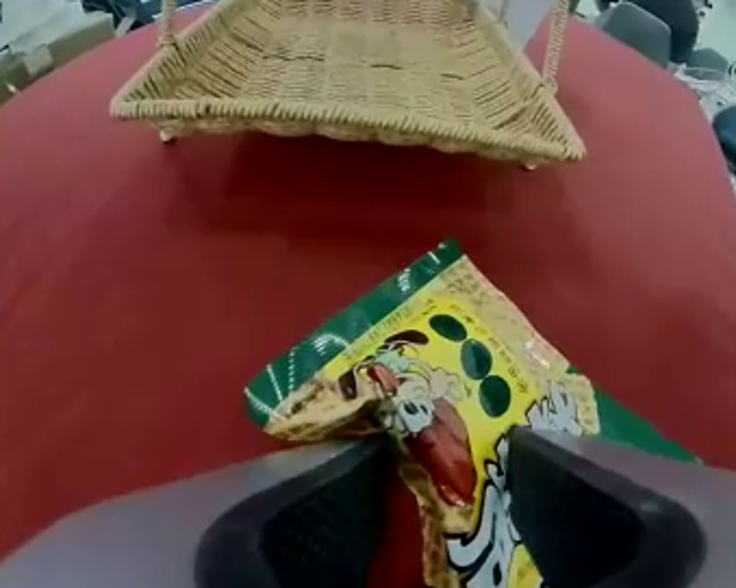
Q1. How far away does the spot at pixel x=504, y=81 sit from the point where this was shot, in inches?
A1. 7.3 inches.

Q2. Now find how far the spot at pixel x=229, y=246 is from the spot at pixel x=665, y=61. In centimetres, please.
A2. 214.6 centimetres.

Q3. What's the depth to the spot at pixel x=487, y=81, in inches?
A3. 7.9 inches.

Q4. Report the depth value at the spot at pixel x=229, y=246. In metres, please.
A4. 0.156 metres.

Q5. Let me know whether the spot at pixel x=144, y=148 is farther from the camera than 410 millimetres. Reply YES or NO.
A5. NO.

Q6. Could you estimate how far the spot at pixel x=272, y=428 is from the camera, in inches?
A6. 4.0 inches.

